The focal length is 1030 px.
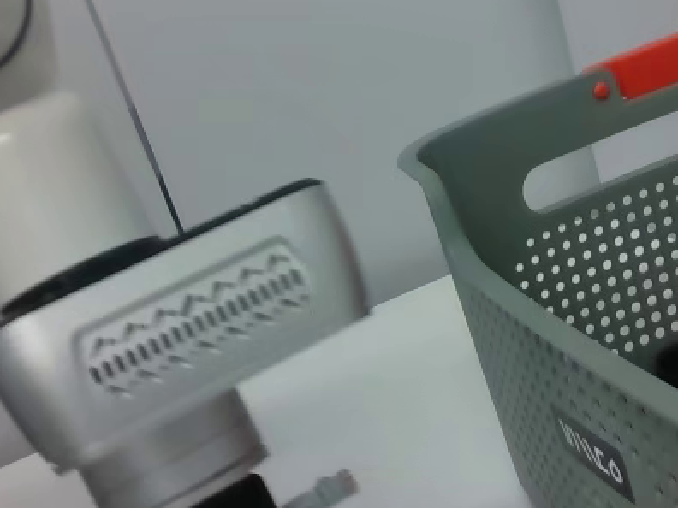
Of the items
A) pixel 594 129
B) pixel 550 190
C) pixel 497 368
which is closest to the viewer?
pixel 497 368

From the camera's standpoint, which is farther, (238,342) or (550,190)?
(550,190)

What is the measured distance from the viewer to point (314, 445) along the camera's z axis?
656 millimetres

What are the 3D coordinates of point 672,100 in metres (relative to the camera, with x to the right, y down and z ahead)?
(0.175, -0.081, 0.542)

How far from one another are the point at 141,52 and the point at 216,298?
1.697 ft

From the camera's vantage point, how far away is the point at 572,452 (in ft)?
1.32

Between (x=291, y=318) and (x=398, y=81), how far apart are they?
541mm

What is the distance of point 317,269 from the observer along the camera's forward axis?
31.5cm

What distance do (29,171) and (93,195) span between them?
0.067 feet

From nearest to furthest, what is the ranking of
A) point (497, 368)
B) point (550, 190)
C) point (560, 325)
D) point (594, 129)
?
point (560, 325) < point (497, 368) < point (594, 129) < point (550, 190)

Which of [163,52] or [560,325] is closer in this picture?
[560,325]

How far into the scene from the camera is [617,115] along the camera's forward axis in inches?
21.18

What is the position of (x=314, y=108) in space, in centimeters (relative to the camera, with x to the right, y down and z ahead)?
(-2.0, -11.5, 82.0)

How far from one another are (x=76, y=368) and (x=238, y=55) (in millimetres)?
534

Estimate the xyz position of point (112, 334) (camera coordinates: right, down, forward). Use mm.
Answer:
(-64, 23, 298)

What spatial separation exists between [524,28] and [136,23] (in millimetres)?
305

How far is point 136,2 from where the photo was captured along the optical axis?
0.77 meters

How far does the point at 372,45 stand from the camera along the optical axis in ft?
2.67

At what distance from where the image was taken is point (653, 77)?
0.54 metres

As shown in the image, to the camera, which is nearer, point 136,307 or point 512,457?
point 136,307

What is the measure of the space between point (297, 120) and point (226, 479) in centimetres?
52.7

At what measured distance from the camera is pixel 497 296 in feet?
1.32

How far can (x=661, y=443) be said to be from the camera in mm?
316
